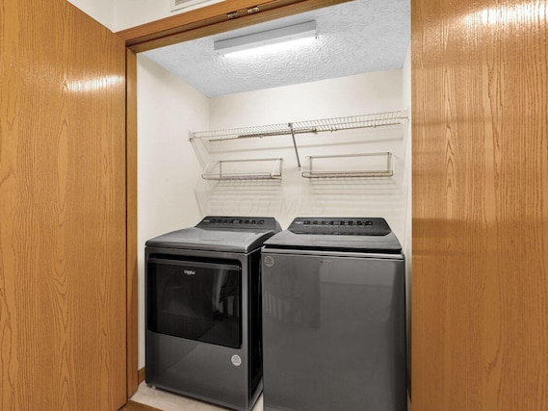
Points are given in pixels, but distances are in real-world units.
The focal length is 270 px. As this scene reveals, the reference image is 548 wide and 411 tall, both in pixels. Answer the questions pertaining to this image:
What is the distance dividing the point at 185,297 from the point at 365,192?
157 centimetres

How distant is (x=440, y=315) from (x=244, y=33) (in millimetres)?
1794

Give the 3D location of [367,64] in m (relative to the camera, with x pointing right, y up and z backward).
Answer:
(0.69, 1.06, -2.02)

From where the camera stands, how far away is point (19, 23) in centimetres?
101

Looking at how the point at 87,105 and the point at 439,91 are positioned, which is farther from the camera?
the point at 87,105

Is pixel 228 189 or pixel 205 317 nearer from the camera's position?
pixel 205 317

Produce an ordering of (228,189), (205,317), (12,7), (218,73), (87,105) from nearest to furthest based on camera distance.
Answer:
1. (12,7)
2. (87,105)
3. (205,317)
4. (218,73)
5. (228,189)

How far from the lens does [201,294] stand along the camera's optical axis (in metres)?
1.61

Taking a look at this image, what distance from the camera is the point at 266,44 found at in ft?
5.59

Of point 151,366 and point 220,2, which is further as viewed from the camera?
point 151,366

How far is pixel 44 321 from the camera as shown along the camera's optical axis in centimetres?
110

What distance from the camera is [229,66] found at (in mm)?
2024

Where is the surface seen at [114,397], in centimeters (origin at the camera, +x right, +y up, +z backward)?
(-91, -108, -147)

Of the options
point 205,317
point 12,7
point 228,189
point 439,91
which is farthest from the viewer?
point 228,189

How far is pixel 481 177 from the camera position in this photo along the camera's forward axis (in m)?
0.55

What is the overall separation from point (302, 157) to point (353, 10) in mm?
1112

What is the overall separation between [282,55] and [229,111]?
0.86 meters

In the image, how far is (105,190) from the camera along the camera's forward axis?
1.42 m

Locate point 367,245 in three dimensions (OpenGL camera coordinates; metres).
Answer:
(0.50, -0.22, -1.45)

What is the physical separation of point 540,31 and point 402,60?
6.24 ft

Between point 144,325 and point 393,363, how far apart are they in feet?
4.91

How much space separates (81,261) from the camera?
1274mm

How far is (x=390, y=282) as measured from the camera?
136 centimetres
